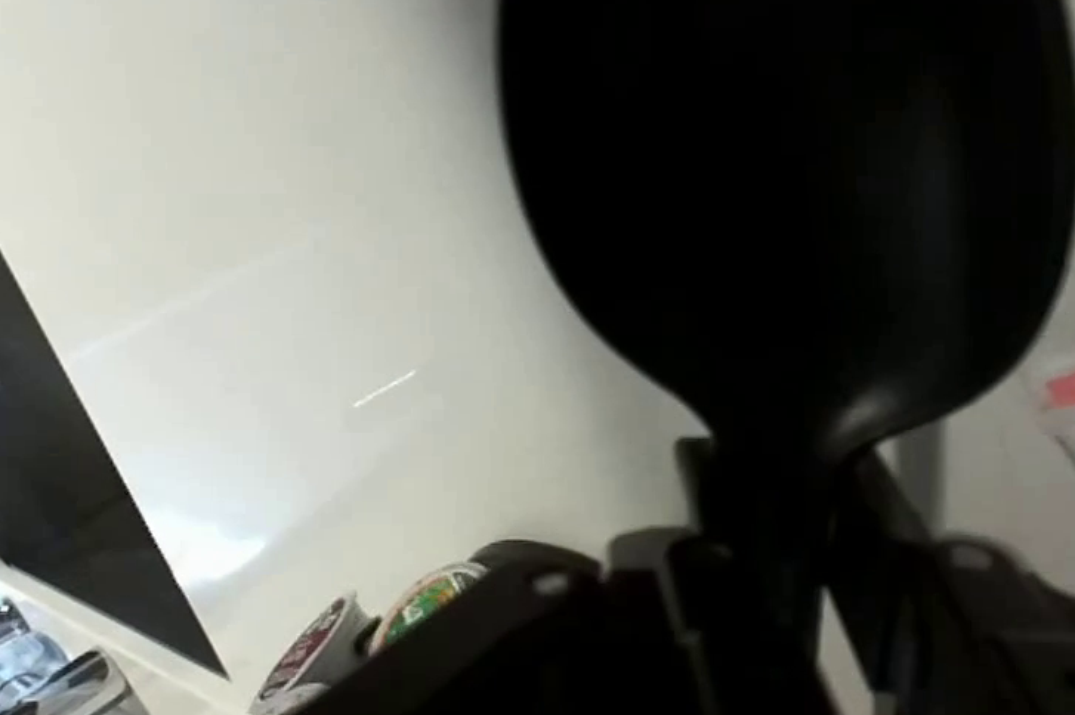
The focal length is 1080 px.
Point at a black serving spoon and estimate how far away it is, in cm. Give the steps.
Position in the image: (787, 52)
Edges: (524, 209), (1074, 209)
Apparent span = 1074 - 524 = 550 px
Physical span ≈ 7.3 cm
Distance = focal length × physical span / apparent span = 1080 × 7.3 / 550 = 14.3 cm
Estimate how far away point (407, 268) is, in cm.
34.9
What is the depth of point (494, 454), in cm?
37.0
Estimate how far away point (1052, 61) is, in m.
0.127
